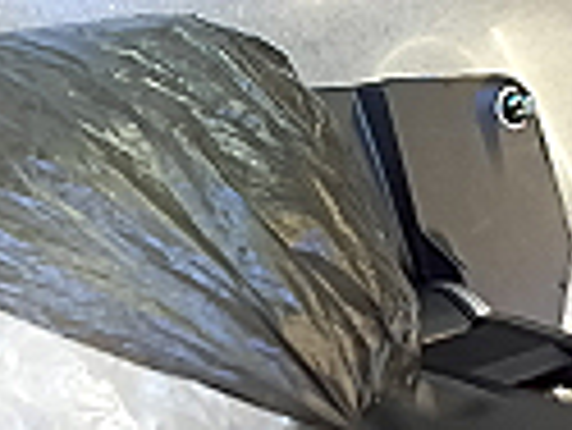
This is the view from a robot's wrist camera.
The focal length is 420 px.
How much further from the lens than pixel (x=537, y=386) is pixel (x=350, y=139) (centimeters)? Return JSON.

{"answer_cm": 22.0}

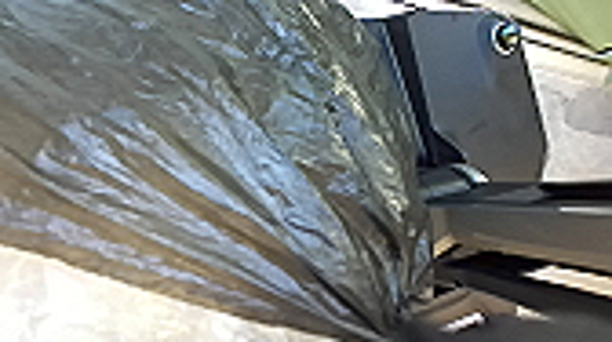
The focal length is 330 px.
How much further from the lens than pixel (x=479, y=216) is pixel (x=493, y=34) (centimeters)? Return JSON.

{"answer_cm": 27.2}

